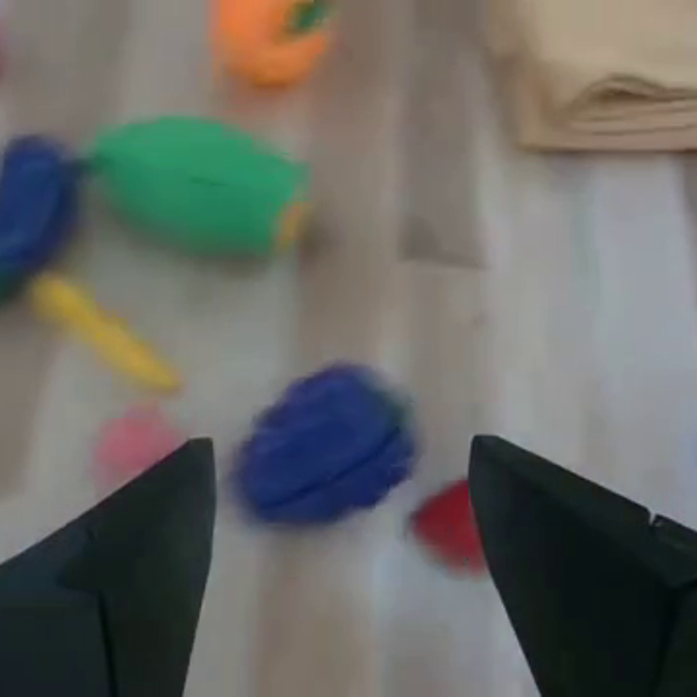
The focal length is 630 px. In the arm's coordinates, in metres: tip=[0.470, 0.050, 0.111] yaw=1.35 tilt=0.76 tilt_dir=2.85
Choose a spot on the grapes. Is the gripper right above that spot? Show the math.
Grapes: at (326, 444)
Spot straight below the gripper: (288, 539)
Gap right in the image ≈ 0.008 m
Gap up in the image ≈ 0.024 m
Image right, in the arm's axes = (cos(yaw), sin(yaw)) = (cos(1.35), sin(1.35)) = (0.219, 0.976)
Image up, in the arm's axes = (-sin(yaw), cos(yaw)) = (-0.976, 0.219)
Move = gap right × image right + gap up × image up = 0.008 × (0.219, 0.976) + 0.024 × (-0.976, 0.219) = (-0.022, 0.013) m
Goal = tip + move = (0.470, 0.050) + (-0.022, 0.013) = (0.448, 0.063) m
Length of the move = √((-0.022)² + 0.013²) = 0.026 m
Lined up (within 0.02 m)? 0.026 ≥ 0.02, so no
